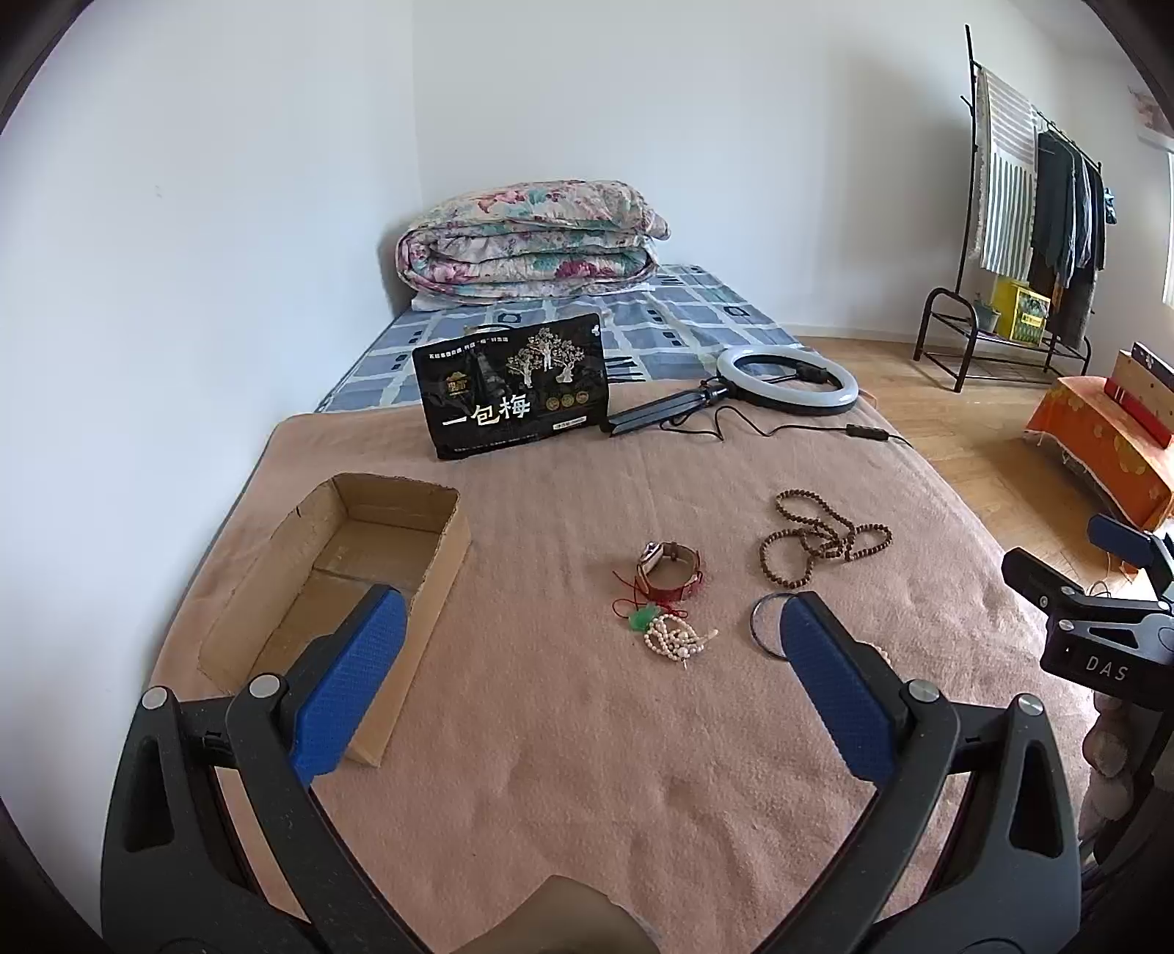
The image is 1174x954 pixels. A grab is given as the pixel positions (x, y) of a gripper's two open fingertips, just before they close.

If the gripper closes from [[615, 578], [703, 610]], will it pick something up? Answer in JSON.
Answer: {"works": false, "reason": "slips"}

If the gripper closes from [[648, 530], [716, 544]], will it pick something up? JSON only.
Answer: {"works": false, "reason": "misses"}

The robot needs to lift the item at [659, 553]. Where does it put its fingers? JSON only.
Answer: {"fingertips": [[624, 569], [712, 580]]}

